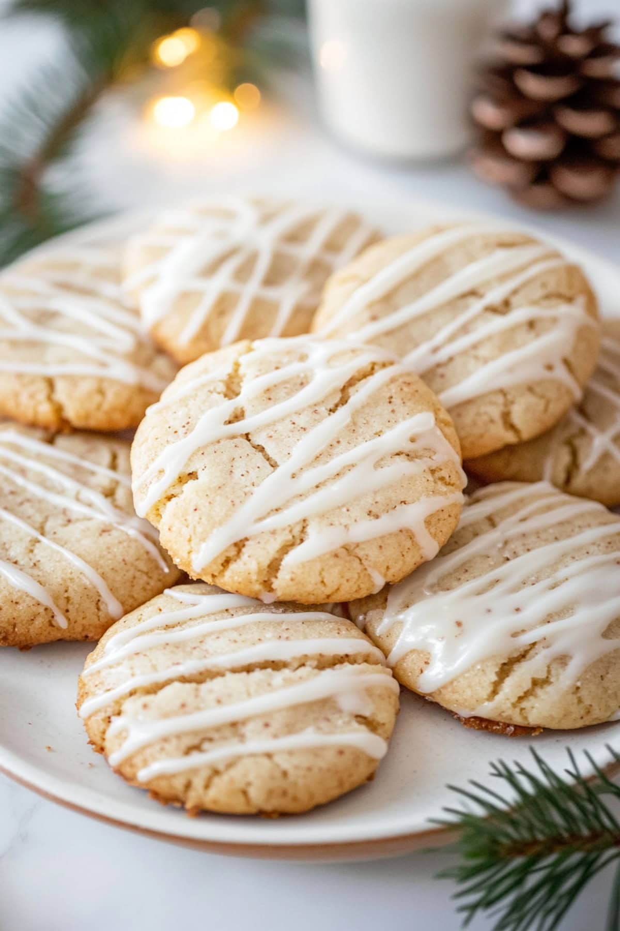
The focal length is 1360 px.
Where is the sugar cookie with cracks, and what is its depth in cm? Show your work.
Pixel: (299, 470)
Edges: (132, 462), (461, 479)
Apparent size = √((461 − 132)² + (479 − 462)²) = 329 px
Physical size ≈ 7.4 cm
Depth = focal length × physical size / apparent size = 1360 × 7.4 / 329 = 30.6 cm
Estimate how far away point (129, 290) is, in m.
0.370
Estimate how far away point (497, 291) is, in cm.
34.2
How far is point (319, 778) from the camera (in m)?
0.276
